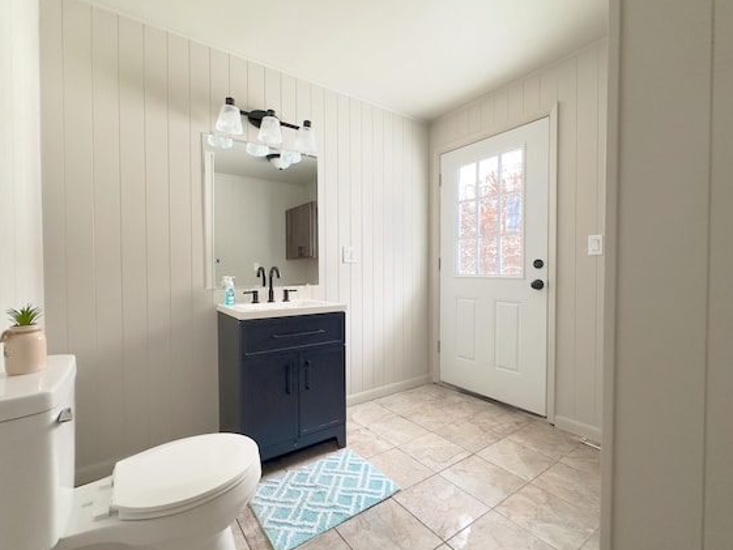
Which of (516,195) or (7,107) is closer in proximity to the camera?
(7,107)

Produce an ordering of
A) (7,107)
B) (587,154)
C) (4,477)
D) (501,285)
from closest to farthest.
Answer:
(4,477) → (7,107) → (587,154) → (501,285)

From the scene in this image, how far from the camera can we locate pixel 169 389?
172cm

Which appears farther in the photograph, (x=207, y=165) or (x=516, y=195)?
(x=516, y=195)

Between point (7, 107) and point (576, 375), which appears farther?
point (576, 375)

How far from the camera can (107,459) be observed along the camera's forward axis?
1555 millimetres

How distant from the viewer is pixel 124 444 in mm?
1595

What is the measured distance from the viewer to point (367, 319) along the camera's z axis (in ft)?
8.33

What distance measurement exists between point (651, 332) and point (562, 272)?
167 centimetres

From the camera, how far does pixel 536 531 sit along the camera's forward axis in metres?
1.31

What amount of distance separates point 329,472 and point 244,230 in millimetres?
1450

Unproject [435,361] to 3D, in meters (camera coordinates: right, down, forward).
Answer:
(0.60, 0.77, 2.92)

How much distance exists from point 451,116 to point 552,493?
261 centimetres

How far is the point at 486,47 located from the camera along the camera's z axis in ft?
6.43

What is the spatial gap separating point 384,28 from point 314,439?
229 centimetres

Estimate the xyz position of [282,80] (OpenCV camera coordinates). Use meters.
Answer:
(-0.56, -1.28, 2.09)

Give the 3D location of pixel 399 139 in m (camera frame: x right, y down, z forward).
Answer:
(0.26, -1.13, 2.71)

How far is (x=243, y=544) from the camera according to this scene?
3.94ft

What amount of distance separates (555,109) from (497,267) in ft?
3.53

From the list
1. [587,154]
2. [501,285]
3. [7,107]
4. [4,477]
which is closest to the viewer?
[4,477]

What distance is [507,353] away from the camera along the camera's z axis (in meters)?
2.41

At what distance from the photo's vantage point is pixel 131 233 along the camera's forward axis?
161 cm

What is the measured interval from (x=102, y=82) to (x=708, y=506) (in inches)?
99.6
